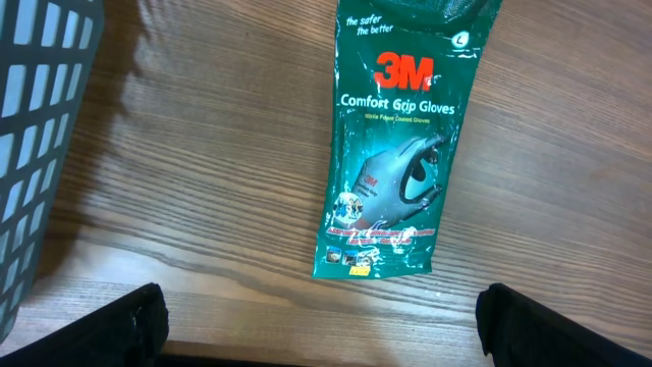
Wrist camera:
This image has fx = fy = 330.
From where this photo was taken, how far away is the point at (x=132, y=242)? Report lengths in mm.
317 mm.
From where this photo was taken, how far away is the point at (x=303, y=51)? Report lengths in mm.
291 mm.
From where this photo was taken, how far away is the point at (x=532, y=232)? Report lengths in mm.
400 mm.
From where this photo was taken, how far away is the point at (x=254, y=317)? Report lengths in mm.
368 mm.
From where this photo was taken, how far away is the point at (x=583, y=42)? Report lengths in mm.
335 mm.
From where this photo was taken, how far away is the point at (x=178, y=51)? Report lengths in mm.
274 mm.
